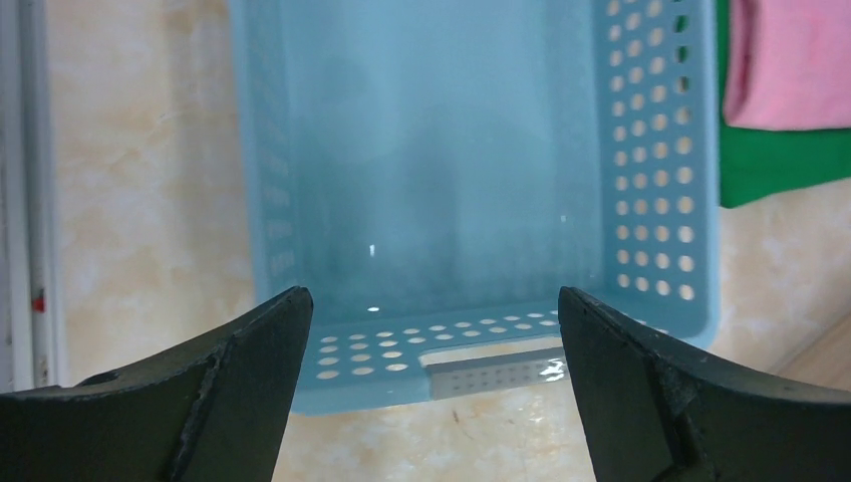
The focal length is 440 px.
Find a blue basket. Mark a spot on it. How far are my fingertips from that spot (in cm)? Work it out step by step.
Where the fingertips would meet: pixel (432, 297), depth ≈ 14.9 cm
Blue basket: pixel (480, 156), depth ≈ 26.6 cm
Ahead = object depth - fingertip depth = 26.6 - 14.9 = 11.7 cm
Right of the fingertips ≈ 2.9 cm
Down from the fingertips ≈ -7.1 cm
Total distance = √(ahead² + right² + down²) = √(11.7² + 2.9² + (-7.1)²) = 14.0 cm
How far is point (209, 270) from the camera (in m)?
0.237
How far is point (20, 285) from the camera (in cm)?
22.2
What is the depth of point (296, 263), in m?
0.243
